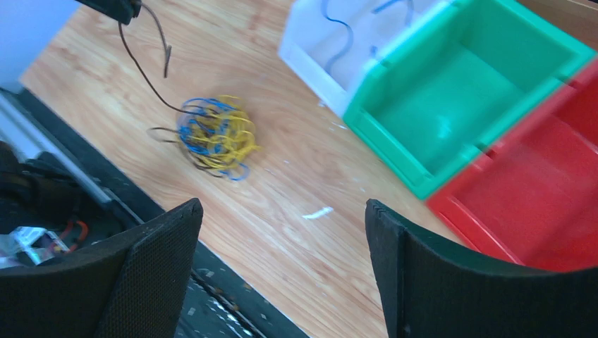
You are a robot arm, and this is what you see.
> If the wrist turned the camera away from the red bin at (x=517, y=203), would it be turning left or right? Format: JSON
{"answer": "left"}
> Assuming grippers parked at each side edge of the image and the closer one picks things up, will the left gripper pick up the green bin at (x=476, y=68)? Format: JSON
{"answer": "no"}
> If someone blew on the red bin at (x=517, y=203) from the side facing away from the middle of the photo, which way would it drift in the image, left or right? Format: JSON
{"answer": "left"}
